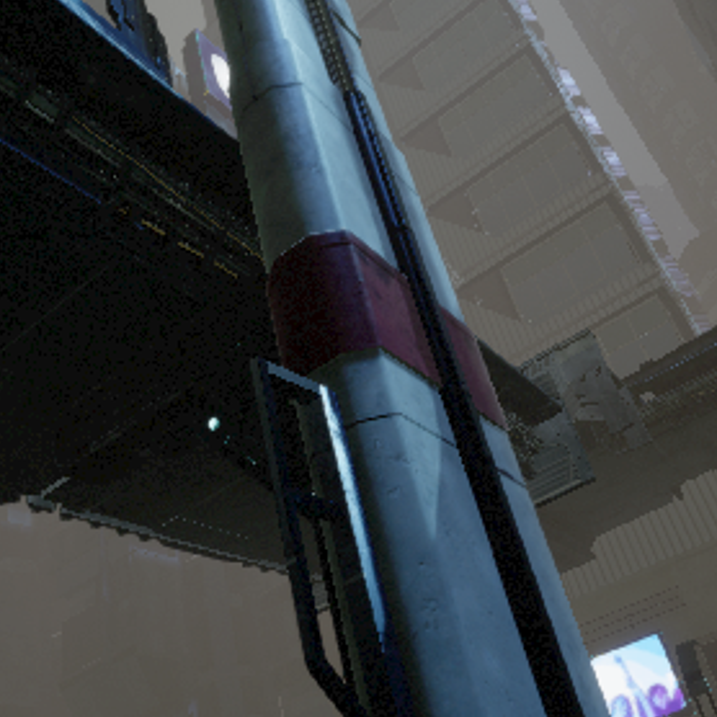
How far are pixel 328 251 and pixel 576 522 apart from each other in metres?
19.1

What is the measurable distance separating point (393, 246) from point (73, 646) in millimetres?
45240

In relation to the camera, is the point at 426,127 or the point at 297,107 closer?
the point at 297,107

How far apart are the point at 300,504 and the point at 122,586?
1713 inches

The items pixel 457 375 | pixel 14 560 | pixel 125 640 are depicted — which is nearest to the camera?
pixel 457 375

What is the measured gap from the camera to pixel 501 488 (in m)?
5.68

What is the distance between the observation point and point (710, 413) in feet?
63.5

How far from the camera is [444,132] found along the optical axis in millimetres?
48818

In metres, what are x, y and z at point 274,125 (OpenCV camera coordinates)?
(-0.68, -1.91, 6.93)

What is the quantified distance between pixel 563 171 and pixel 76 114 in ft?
128

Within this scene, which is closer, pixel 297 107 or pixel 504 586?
pixel 504 586

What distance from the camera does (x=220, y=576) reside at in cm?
4618

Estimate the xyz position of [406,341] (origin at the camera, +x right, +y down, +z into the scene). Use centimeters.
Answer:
(35, -11, 593)

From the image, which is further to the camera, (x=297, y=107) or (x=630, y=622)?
(x=630, y=622)

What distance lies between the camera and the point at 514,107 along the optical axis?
46411 millimetres

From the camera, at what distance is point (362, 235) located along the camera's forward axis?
643cm

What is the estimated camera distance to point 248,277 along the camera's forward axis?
762cm

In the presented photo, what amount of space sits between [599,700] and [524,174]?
41.0 m

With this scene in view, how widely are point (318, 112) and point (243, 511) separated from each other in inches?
245

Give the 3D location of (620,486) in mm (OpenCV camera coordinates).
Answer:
(6994, 3424, 21713)

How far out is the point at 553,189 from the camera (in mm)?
42686

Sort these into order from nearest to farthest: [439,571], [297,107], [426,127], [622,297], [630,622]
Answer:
[439,571] < [297,107] < [630,622] < [622,297] < [426,127]

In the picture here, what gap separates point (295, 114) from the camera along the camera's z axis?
6.94 metres
